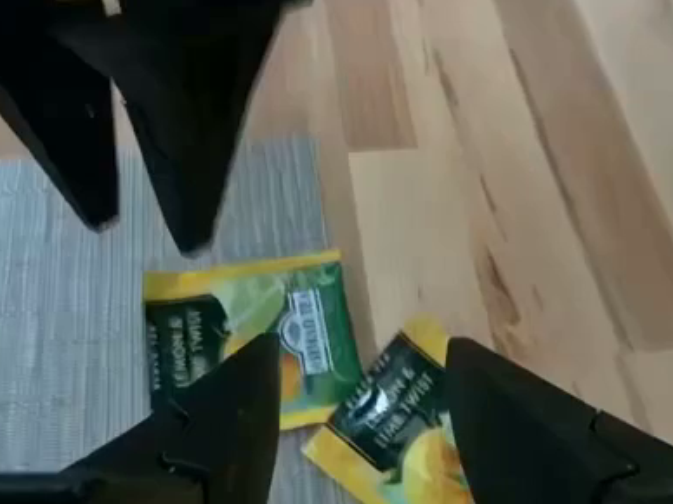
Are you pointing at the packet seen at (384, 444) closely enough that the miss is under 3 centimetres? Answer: no
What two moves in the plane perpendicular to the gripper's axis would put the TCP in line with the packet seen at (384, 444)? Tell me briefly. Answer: You'd move 0.4 inches to the right and 2.6 inches down.
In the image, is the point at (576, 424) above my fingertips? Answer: No.
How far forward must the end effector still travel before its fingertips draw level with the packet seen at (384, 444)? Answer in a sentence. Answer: Measured along the approach axis, the fingertips are short of the packet seen at (384, 444) by 2.5 inches.
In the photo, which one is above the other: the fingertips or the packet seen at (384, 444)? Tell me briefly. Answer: The fingertips appear above the packet seen at (384, 444) in the photo.
